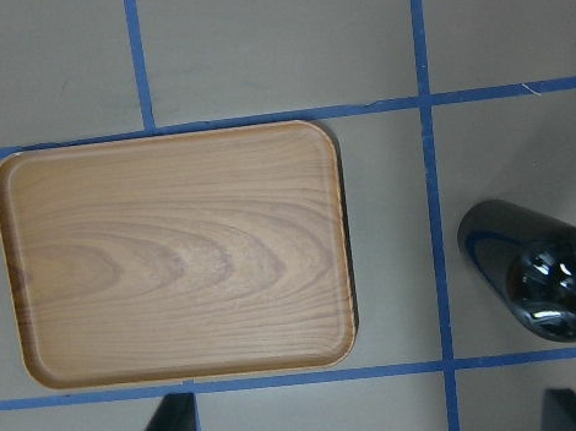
Input: Were the bottle seen at (x=545, y=273) moved across to the gripper's other side, would it appear right of the gripper in the image?
(1) no (2) yes
Output: (1) no
Input: In a left-to-right mirrored copy of this picture, which half holds the part of the tray seen at (x=177, y=255): left or right?
(1) left (2) right
Output: (2) right
